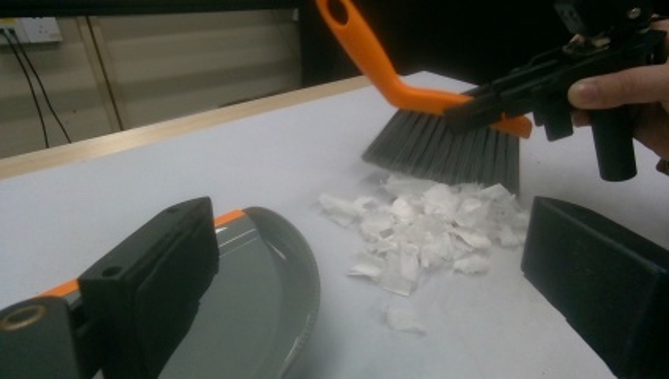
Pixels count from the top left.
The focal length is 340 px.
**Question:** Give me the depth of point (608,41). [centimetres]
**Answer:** 22.6cm

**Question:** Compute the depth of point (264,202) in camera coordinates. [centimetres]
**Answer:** 29.4cm

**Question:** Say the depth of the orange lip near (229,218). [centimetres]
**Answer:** 26.3cm

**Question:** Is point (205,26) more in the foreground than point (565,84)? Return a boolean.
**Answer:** false

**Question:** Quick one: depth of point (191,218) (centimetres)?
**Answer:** 8.3cm

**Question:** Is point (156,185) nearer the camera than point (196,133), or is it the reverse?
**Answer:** point (156,185)

